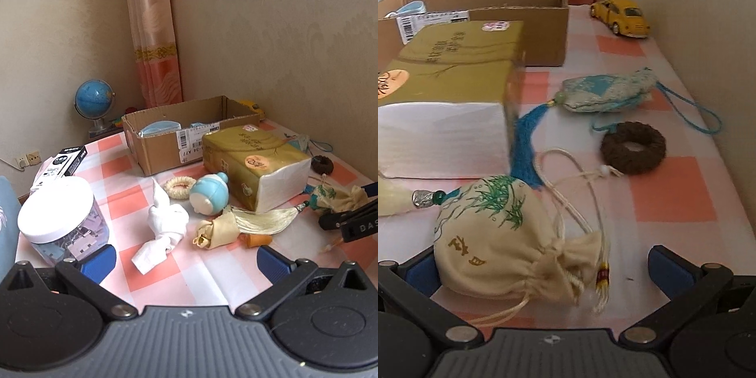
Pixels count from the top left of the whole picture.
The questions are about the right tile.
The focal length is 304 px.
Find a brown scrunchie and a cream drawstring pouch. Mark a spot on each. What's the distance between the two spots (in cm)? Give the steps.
Brown scrunchie: pixel (633, 148), depth ≈ 20.6 cm
Cream drawstring pouch: pixel (501, 239), depth ≈ 11.6 cm
Difference across the image ≈ 8.8 cm
Depth difference = 20.6 − 11.6 = 9.0 cm
Distance = √(difference across the image² + depth difference²) = √(8.8² + 9.0²) = 12.6 cm
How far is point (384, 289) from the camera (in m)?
0.07
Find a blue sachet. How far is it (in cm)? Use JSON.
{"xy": [602, 93], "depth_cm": 22.0}
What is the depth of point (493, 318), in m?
0.12
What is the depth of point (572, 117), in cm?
23.4
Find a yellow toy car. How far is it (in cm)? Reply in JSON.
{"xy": [621, 16], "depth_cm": 35.0}
